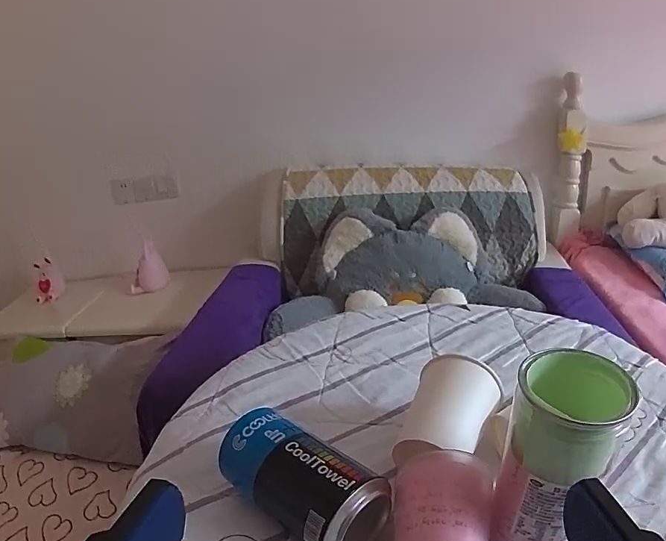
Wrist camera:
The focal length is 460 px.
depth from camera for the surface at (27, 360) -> approximately 107.2 cm
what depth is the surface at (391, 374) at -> approximately 44.7 cm
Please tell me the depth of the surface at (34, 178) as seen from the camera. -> approximately 144.9 cm
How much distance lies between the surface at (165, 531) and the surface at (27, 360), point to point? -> approximately 129.4 cm
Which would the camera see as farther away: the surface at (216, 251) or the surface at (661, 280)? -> the surface at (216, 251)
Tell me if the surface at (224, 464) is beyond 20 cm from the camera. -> yes
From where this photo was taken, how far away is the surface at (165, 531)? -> approximately 8.9 cm
